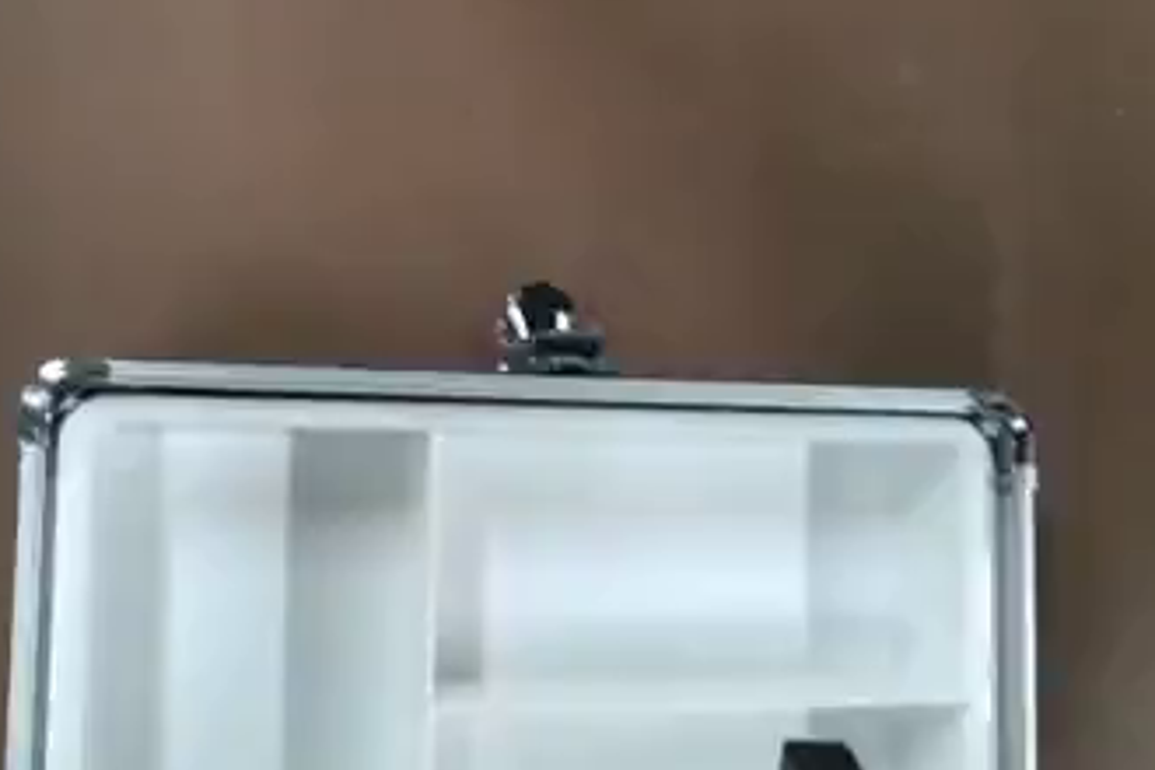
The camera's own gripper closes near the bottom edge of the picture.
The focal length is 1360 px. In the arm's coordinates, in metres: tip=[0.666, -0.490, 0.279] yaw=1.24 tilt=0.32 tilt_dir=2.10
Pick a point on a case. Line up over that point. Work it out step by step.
Case: pixel (418, 670)
Going straight down, the gripper lands at: (275, 602)
Error right in the picture ≈ 0.035 m
Error up in the picture ≈ -0.016 m
Picture right, in the arm's axes = (cos(yaw), sin(yaw)) = (cos(1.24), sin(1.24)) = (0.325, 0.946)
Picture up, in the arm's axes = (-sin(yaw), cos(yaw)) = (-0.946, 0.325)
Move = error right * picture right + error up * picture up = 0.035 * (0.325, 0.946) + (-0.016) * (-0.946, 0.325) = (0.027, 0.028) m
Target = tip + move = (0.666, -0.490) + (0.027, 0.028) = (0.693, -0.462) m
Distance to move = sqrt(0.027^2 + 0.028^2) = 0.039 m
Lined up to begin with (within 0.02 m)? 0.039 >= 0.02, so no
